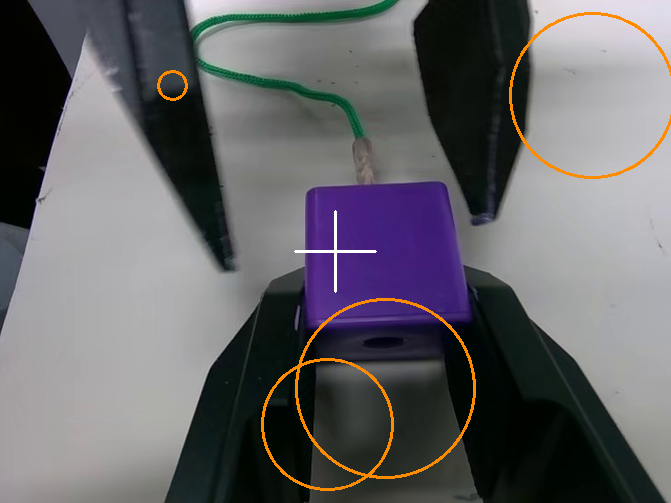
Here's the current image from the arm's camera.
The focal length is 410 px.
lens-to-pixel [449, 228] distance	7.5 cm
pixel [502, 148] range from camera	7.7 cm
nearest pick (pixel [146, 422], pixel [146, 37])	pixel [146, 37]
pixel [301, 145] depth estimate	11.6 cm
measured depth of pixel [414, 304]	6.9 cm
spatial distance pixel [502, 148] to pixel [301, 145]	5.8 cm
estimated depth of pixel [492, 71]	7.1 cm
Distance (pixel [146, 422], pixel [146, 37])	7.6 cm
